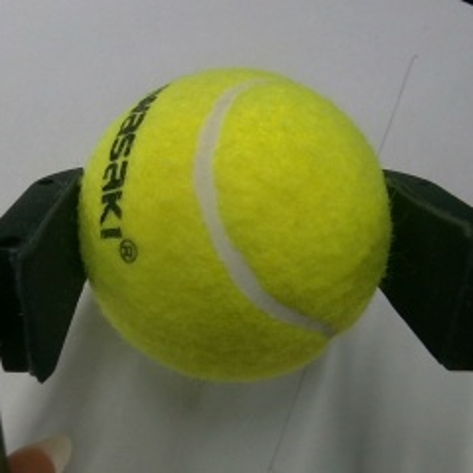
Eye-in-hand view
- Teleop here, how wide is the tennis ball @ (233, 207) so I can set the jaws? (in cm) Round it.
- The tennis ball @ (233, 207): about 6 cm.
